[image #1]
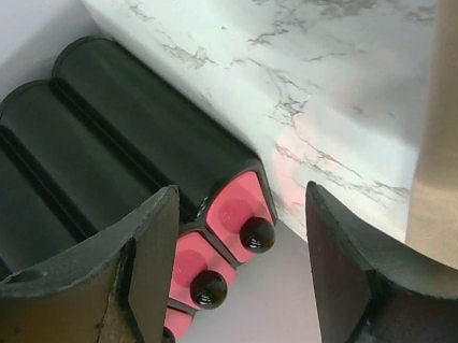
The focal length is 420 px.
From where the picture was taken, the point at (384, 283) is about 6.8 centimetres away.
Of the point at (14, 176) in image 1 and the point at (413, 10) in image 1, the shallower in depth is the point at (413, 10) in image 1.
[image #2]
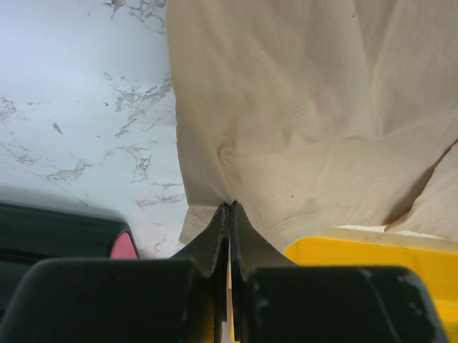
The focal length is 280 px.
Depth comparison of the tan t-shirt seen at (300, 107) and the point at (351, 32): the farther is the tan t-shirt seen at (300, 107).
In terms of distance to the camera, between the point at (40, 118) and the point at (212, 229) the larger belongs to the point at (40, 118).
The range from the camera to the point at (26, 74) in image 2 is 21.1 centimetres.
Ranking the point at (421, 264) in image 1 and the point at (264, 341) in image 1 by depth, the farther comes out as the point at (264, 341) in image 1.
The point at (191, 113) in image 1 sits 31.5 centimetres from the camera.
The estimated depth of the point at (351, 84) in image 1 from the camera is 13.7 centimetres.
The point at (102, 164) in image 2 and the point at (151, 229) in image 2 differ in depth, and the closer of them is the point at (102, 164) in image 2.
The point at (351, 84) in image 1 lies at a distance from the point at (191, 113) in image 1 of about 19.1 centimetres.
